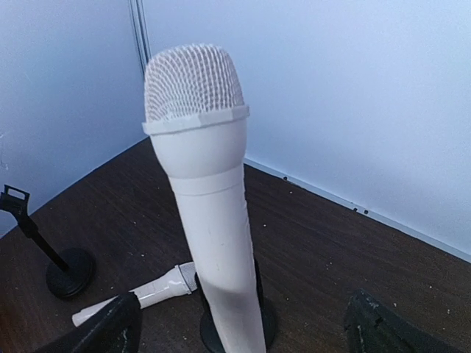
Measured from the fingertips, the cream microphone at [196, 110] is 8.1 centimetres away.
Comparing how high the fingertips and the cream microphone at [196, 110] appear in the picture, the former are lower.
